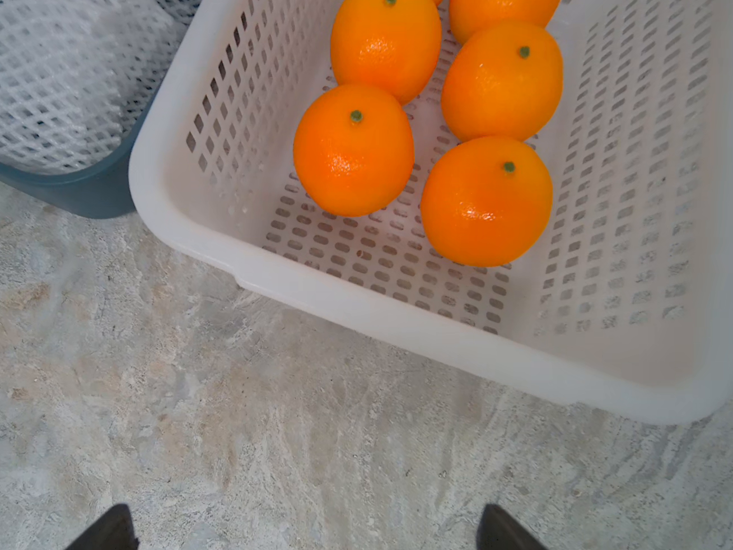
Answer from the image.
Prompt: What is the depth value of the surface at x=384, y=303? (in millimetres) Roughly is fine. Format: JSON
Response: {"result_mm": 159}

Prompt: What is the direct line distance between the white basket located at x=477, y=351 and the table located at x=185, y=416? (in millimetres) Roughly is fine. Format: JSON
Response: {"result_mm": 177}

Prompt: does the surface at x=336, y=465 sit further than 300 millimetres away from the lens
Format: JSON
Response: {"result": false}

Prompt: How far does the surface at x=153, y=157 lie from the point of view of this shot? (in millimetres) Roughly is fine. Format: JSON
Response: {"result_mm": 153}

